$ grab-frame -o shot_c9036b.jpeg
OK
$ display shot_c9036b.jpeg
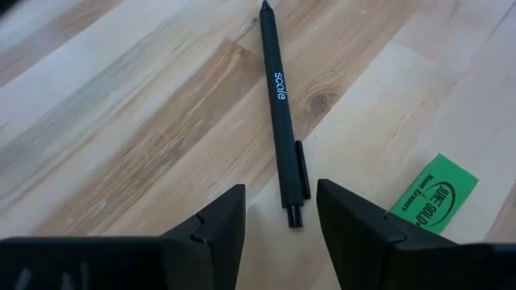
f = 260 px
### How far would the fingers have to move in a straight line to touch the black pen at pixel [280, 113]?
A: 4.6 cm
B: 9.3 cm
A

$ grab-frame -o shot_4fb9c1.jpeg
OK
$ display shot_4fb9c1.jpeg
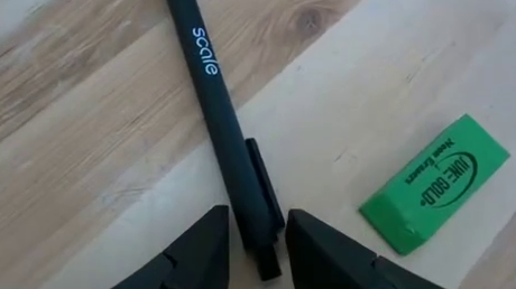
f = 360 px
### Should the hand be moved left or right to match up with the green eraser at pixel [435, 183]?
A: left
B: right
B

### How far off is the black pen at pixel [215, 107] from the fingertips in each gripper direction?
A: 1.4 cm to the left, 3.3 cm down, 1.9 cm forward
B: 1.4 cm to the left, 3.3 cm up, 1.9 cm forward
B

